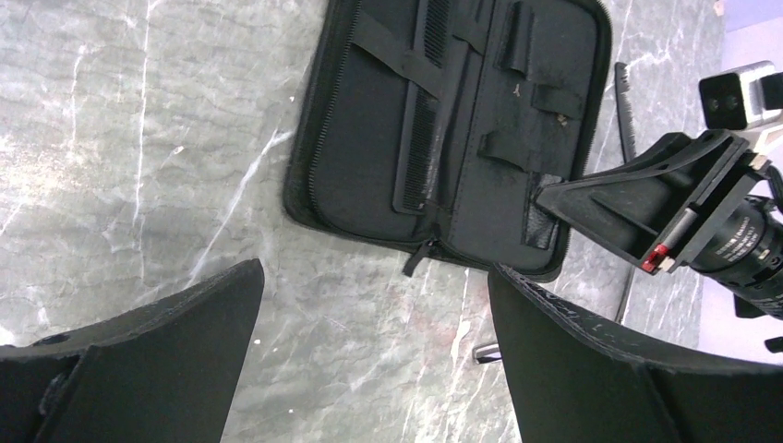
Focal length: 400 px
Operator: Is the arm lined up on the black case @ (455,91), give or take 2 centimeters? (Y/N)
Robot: N
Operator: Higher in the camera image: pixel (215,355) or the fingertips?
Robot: The fingertips are higher in the camera image.
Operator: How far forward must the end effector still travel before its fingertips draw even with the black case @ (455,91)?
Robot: Around 0.156 meters to go.
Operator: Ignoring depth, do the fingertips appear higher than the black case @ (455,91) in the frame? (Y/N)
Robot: N.
